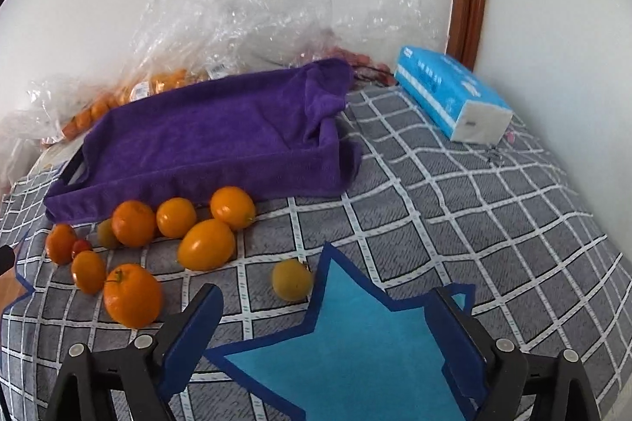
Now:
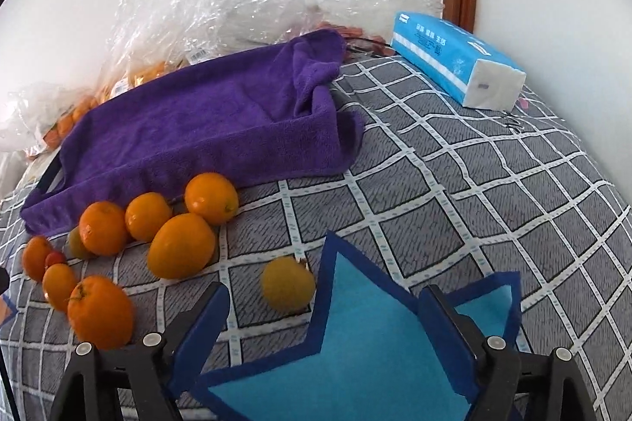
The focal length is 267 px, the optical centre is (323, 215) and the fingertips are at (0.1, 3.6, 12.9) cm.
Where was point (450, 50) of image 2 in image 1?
[444, 89]
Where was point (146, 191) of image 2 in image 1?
[175, 196]
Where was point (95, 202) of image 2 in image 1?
[127, 200]
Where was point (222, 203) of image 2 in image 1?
[242, 214]
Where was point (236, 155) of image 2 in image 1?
[254, 174]
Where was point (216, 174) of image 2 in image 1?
[238, 189]
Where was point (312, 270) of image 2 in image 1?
[311, 271]
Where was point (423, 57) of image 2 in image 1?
[421, 91]
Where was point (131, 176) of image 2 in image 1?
[162, 182]
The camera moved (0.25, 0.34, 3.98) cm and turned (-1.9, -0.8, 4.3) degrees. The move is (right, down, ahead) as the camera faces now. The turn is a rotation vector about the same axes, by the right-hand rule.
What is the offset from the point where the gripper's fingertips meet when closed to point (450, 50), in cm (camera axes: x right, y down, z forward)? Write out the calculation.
Same point in image 1: (444, 89)
Lens distortion: too large to triangulate
Depth ≈ 19.5 cm
Right of the camera ≈ 12.0 cm
Down from the camera ≈ -15.6 cm
Offset = (right, down, depth) − fingertips = (12.0, -15.6, 19.5) − (0.1, 3.6, 12.9) = (11.9, -19.2, 6.6) cm
Between the fingers? no
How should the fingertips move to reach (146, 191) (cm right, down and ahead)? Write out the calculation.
Same point in image 1: (175, 196)
Lens distortion: too large to triangulate
Depth ≈ 15.4 cm
Right of the camera ≈ -12.1 cm
Down from the camera ≈ -1.6 cm
Offset = (right, down, depth) − fingertips = (-12.1, -1.6, 15.4) − (0.1, 3.6, 12.9) = (-12.2, -5.2, 2.5) cm
Between the fingers? no
